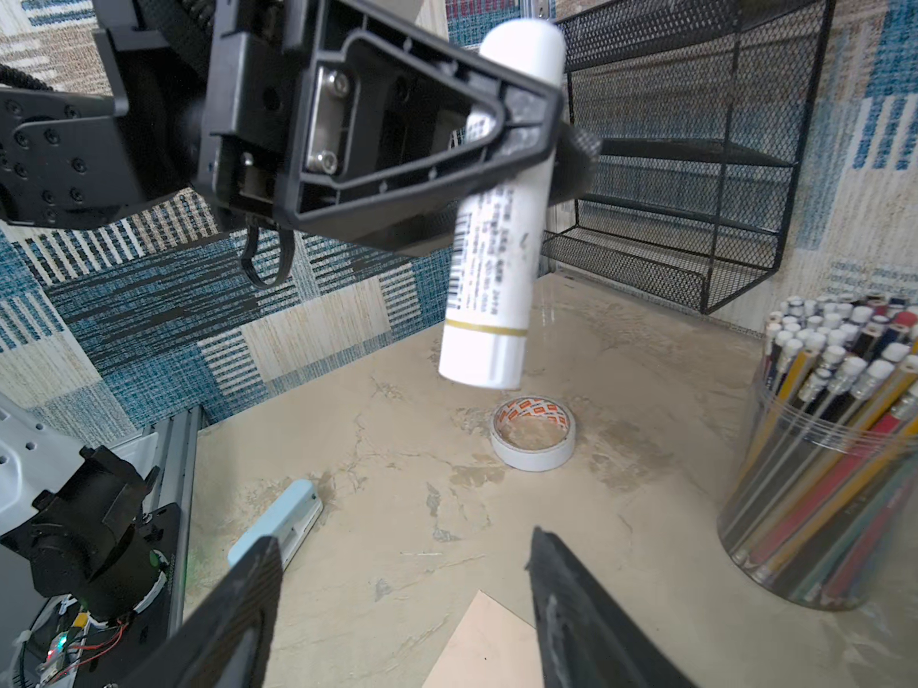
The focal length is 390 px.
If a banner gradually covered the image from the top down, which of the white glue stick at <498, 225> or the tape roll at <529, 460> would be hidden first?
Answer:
the white glue stick
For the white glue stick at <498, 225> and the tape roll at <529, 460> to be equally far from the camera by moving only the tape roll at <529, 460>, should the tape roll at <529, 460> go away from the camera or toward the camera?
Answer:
toward the camera
